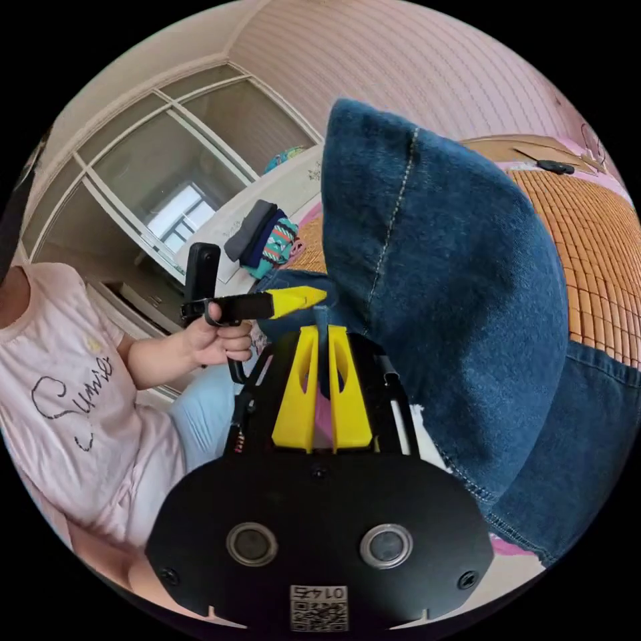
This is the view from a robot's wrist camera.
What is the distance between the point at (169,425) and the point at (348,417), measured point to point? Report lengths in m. It's about 0.441m.
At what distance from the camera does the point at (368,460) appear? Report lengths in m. I'd estimate 0.046m.
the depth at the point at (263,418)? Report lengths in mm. Approximately 65mm.
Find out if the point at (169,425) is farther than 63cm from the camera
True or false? False.
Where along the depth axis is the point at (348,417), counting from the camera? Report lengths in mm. It's roughly 65mm from the lens.
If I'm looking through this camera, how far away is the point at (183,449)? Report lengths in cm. Around 27.5cm.
